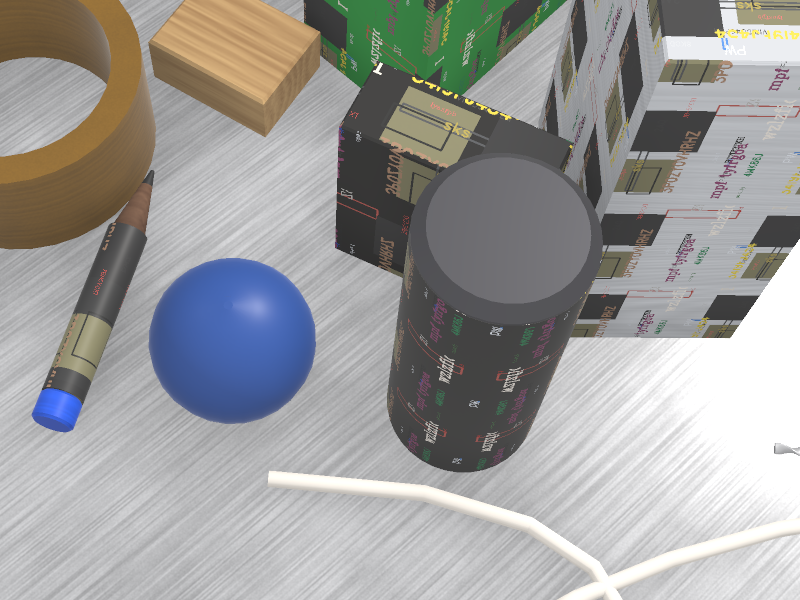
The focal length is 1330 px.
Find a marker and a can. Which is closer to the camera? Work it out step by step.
Marker: at (94, 315), depth ≈ 47.2 cm
Can: at (487, 306), depth ≈ 35.1 cm
Comparison: 35.1 < 47.2
Answer: can
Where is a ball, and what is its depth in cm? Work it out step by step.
Pixel: (232, 340)
Endpoints: (149, 341), (315, 341)
Apparent size = 315 - 149 = 166 px
Actual size ≈ 5.5 cm
Distance = focal length × actual size / apparent size = 1330 × 5.5 / 166 = 44.1 cm
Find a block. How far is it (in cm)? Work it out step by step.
Pixel: (236, 58)
Endpoints: (170, 17), (301, 89)
Apparent size = √((301 - 170)² + (89 - 17)²) = 149 px
Actual size ≈ 5.8 cm
Distance = focal length × actual size / apparent size = 1330 × 5.8 / 149 = 51.8 cm
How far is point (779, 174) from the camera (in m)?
0.390
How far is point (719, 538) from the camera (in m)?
0.461
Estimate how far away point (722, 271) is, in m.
0.447
